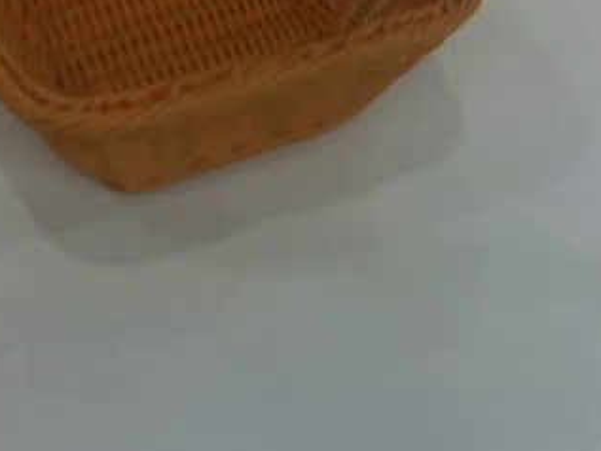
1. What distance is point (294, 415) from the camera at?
45.0 cm
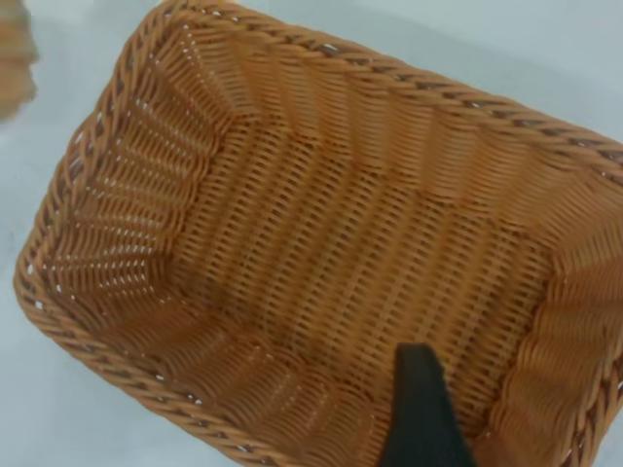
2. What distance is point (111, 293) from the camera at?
35.1 cm
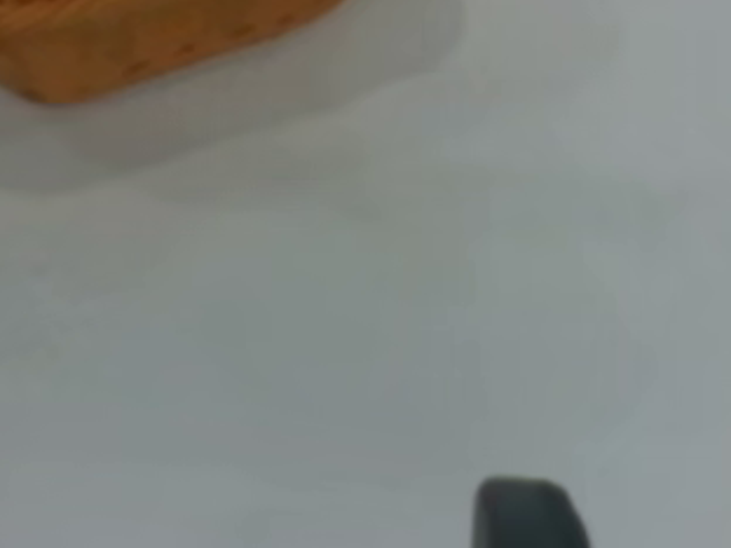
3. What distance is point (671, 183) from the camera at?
51.2 cm
